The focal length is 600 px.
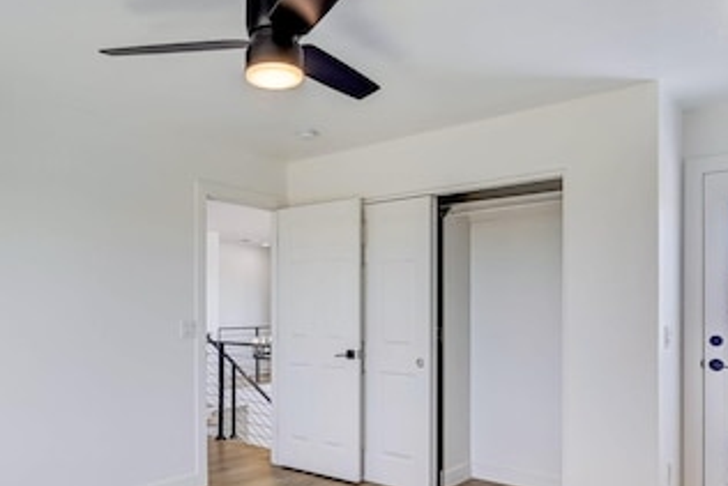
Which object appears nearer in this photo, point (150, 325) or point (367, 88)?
point (367, 88)

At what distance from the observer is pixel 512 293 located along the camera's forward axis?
4533 millimetres

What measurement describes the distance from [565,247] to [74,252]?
2.92m

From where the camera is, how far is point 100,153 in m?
3.65

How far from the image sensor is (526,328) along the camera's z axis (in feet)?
14.6

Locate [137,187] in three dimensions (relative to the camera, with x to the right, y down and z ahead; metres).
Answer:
(-1.51, -0.35, 3.85)

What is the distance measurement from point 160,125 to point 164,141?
0.15m

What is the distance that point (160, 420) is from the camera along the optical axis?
150 inches

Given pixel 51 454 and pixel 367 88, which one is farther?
pixel 51 454

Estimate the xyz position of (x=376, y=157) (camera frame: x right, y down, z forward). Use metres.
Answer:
(0.06, -0.61, 4.59)

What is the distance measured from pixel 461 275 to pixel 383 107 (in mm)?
1539

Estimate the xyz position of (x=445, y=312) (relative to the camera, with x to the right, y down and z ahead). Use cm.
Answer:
(57, 53, 446)

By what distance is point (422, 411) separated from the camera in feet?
13.7

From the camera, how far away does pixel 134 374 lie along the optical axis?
3.71 meters

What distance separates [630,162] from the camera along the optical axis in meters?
3.52

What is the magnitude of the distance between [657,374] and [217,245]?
9.41 m

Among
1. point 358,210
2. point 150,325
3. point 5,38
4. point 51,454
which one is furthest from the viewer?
point 358,210

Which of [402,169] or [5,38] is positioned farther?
[402,169]

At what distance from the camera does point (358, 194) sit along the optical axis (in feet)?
15.3

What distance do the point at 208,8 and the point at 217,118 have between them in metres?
1.42

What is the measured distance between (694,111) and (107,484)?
429 cm

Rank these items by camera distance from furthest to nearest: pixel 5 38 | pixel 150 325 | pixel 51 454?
1. pixel 150 325
2. pixel 51 454
3. pixel 5 38

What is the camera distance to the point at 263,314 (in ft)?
42.1
